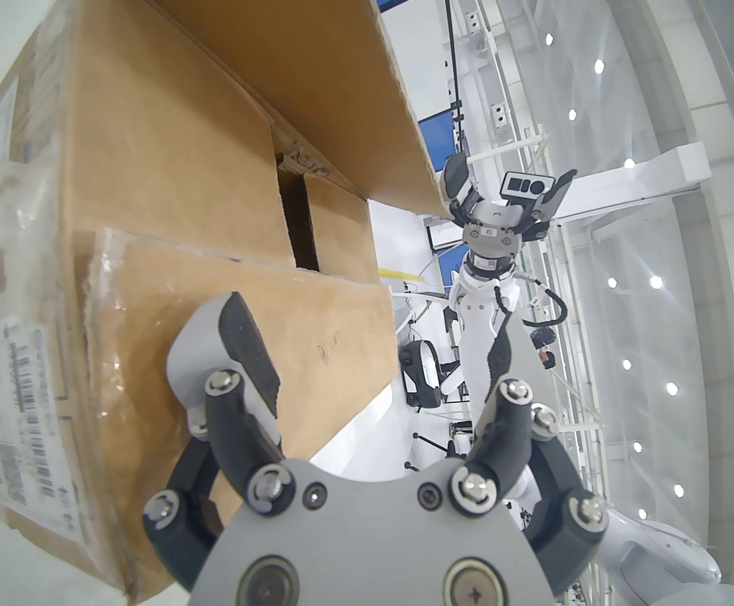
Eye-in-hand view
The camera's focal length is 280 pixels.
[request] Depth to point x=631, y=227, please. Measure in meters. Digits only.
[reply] 6.47
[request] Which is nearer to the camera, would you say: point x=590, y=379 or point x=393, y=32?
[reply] point x=393, y=32
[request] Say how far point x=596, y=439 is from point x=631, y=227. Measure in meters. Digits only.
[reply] 5.55
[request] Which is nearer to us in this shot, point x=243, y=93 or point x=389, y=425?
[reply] point x=243, y=93
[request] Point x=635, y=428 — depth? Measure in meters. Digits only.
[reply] 6.15
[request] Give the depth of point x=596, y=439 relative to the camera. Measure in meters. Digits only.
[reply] 6.92
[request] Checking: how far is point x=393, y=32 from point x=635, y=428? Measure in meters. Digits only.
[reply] 9.02
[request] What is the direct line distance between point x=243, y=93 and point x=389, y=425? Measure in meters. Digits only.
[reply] 2.58
